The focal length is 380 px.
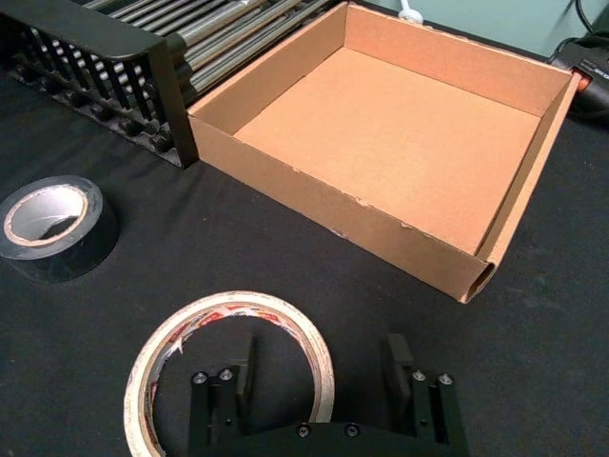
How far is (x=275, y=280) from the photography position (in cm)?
20.8

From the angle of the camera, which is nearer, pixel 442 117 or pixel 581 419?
pixel 581 419

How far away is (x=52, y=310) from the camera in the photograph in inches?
7.74

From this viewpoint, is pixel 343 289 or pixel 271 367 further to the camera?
pixel 343 289

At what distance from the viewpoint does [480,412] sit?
169 mm

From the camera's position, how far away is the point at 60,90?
30.4 centimetres

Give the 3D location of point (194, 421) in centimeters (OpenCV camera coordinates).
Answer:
(-4.2, 7.0, 14.0)

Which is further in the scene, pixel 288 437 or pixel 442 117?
pixel 442 117

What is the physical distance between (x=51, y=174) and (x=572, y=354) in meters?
0.332

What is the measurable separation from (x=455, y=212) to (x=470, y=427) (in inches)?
4.93

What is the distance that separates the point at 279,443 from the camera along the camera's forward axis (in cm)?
11.4

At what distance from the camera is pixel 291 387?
175mm

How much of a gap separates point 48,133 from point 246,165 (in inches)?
6.70

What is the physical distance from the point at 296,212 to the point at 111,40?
0.445 ft

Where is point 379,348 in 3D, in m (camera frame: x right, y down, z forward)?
(0.036, 0.057, 0.186)

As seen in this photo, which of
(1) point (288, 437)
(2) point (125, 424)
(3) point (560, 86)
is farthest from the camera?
(3) point (560, 86)

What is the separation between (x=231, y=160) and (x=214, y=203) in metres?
0.030

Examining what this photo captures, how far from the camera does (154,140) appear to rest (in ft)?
0.832

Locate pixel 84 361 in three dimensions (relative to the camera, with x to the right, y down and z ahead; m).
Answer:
(-0.109, 0.062, 0.181)

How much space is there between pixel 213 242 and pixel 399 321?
0.376 ft

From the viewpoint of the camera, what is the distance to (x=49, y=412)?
0.167 meters

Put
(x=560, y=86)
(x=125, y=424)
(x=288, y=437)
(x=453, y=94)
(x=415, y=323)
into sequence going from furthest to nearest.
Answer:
(x=453, y=94) > (x=560, y=86) > (x=415, y=323) > (x=125, y=424) > (x=288, y=437)

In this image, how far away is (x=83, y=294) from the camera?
0.202 metres
